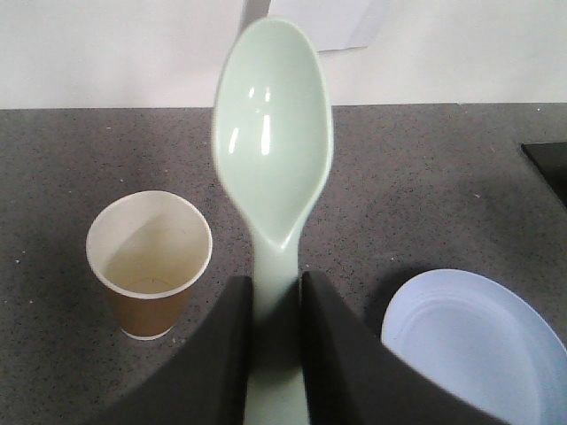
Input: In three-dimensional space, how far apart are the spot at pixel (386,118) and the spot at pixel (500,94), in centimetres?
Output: Around 24.0 centimetres
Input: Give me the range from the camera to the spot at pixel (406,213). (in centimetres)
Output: Around 57.5 centimetres
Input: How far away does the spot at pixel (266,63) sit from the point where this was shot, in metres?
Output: Around 0.139 metres
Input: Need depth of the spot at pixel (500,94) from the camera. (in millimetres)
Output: Around 772 millimetres
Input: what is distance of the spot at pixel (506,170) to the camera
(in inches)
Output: Around 26.8 inches
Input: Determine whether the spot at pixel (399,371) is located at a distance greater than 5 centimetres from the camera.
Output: Yes
